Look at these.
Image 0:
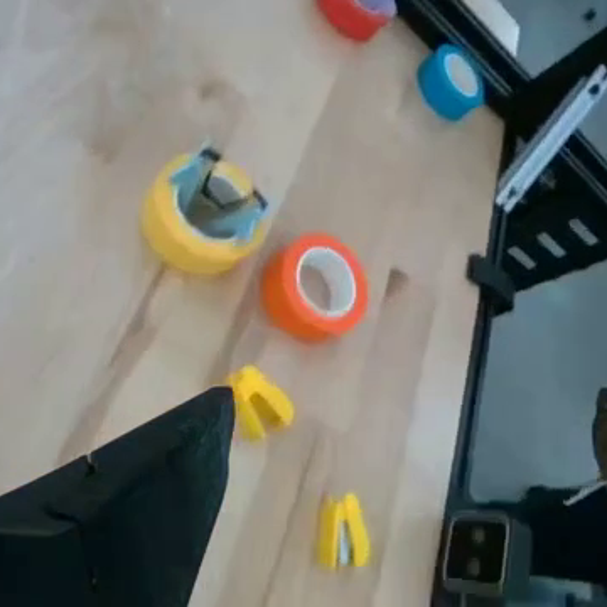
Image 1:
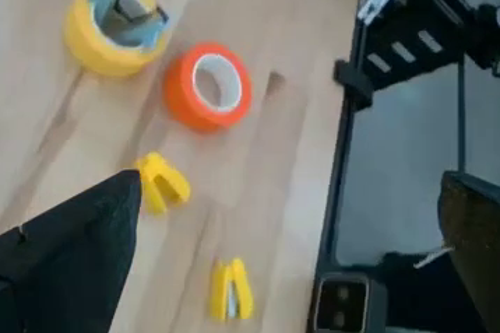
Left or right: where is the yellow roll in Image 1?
Left.
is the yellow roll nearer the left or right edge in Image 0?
Left.
